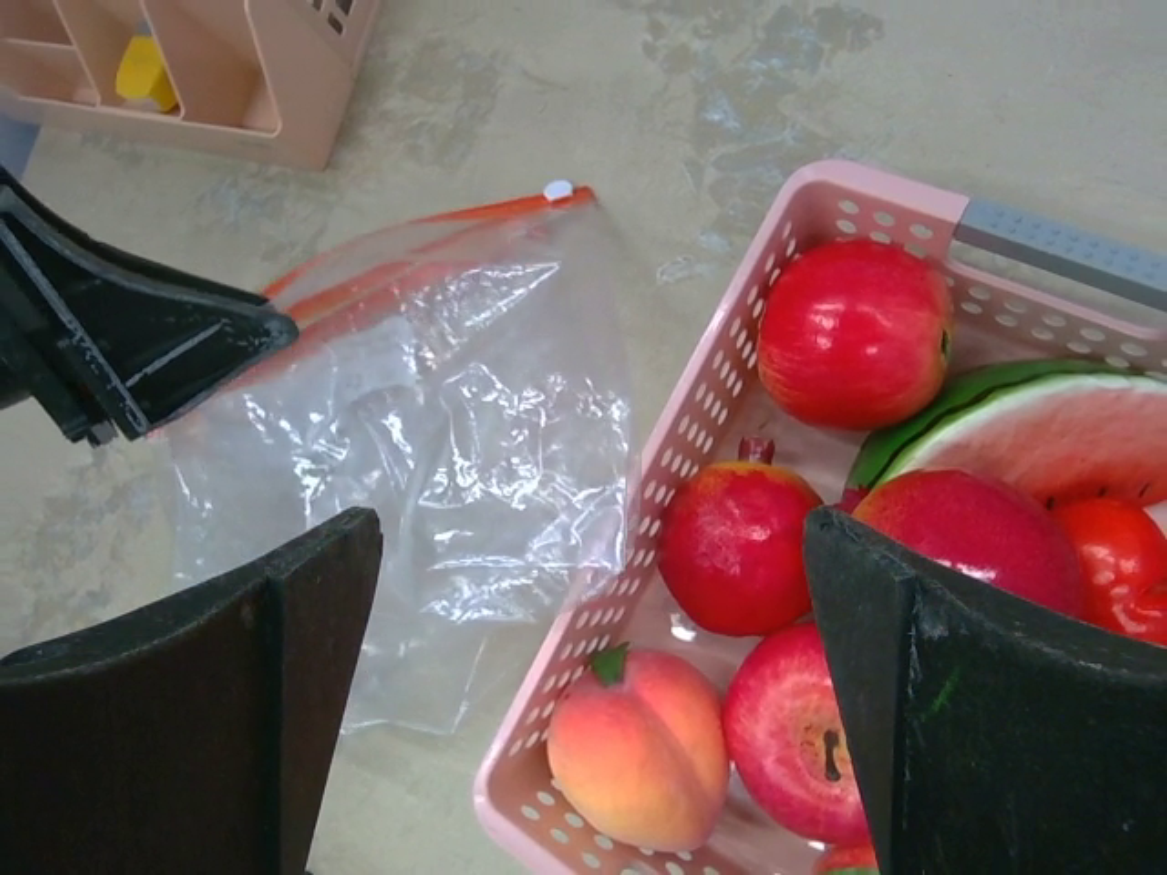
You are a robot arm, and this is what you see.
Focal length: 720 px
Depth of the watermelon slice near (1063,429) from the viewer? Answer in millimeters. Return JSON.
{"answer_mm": 259}
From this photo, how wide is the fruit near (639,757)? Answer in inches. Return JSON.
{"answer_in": 2.8}
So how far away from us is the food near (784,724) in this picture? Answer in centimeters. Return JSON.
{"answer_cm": 26.0}
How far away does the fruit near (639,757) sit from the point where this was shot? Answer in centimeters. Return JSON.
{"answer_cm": 26.7}
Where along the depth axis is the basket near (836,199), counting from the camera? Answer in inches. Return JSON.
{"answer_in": 11.0}
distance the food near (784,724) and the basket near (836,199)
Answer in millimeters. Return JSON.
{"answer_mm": 201}
